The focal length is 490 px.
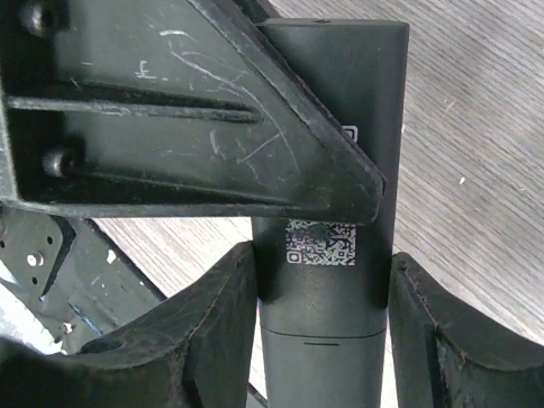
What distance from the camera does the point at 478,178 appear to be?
197 millimetres

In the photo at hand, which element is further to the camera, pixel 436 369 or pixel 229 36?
pixel 229 36

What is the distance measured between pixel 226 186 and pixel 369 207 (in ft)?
0.107

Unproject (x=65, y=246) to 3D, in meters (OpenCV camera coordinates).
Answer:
(-0.139, 0.029, 0.352)

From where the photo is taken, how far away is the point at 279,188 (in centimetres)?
11.0

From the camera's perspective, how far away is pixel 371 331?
14.4 centimetres

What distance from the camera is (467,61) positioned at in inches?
7.53

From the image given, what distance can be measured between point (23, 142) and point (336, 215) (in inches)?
2.60

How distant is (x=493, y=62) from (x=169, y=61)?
0.464 feet

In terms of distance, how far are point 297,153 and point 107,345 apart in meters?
0.053

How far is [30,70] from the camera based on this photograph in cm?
10.1

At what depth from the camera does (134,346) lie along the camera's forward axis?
0.076 m

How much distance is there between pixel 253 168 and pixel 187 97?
0.066ft

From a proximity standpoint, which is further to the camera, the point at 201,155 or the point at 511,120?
the point at 511,120

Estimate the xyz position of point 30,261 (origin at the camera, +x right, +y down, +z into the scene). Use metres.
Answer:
(-0.169, 0.041, 0.368)

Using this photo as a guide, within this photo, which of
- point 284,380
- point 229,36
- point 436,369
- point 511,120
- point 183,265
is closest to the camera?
point 436,369

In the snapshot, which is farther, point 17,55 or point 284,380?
point 284,380

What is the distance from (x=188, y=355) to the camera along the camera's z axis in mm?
77

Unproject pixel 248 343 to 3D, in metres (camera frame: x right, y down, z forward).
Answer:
(-0.006, 0.036, 0.128)

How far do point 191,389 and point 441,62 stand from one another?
17.1 cm

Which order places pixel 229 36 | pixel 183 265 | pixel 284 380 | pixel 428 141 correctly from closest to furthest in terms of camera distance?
pixel 229 36 → pixel 284 380 → pixel 428 141 → pixel 183 265

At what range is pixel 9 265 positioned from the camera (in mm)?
387

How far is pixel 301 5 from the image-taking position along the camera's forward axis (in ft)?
0.746
